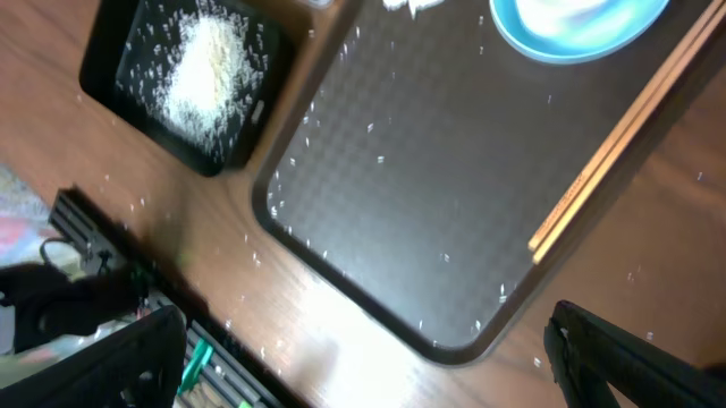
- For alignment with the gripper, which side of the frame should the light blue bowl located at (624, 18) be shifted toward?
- Left
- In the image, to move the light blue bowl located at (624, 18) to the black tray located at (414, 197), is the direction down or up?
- Down
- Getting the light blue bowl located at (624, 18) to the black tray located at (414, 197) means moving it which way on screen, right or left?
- Left
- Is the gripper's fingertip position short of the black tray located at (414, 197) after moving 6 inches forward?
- Yes
